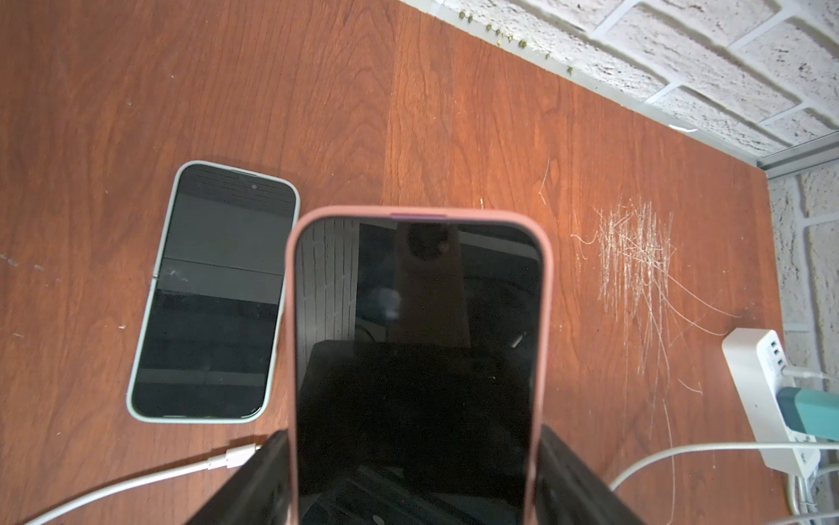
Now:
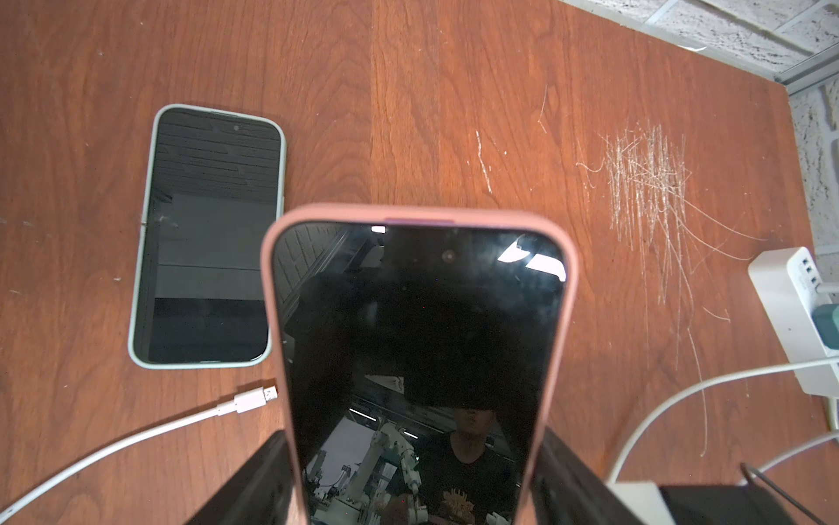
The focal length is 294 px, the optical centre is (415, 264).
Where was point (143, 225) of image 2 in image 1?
[154, 277]
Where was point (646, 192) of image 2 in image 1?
[633, 266]
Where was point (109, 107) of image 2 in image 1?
[132, 156]
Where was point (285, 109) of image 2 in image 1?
[302, 168]
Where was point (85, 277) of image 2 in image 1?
[90, 324]
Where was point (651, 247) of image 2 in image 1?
[635, 319]
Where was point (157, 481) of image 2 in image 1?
out of view
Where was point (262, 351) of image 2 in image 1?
[258, 407]
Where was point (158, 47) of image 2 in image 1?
[186, 100]
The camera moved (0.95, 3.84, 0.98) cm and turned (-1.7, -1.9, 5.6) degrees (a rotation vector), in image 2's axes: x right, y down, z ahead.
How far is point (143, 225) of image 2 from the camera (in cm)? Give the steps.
In image 1: (154, 277)
Lens distortion: small
Without the rotation = (154, 277) rotated by (1.7, 1.9, -5.6) degrees = (173, 292)
Shift in y = 292 - 225 = 67 px
Pixels from centre = 292 - 264 = 28 px
Depth = (focal length × move down - pixels from centre × move ahead) / shift = (294 × 3.84 - 28 × 0.98) / 67 = (1128.96 - 27.44) / 67 = 1101.52 / 67 = 16.4 cm
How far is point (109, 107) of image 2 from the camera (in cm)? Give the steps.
In image 1: (132, 156)
Lens distortion: small, but non-square pixels can throw off triangulation
Depth by eye ≈ 18.0 cm
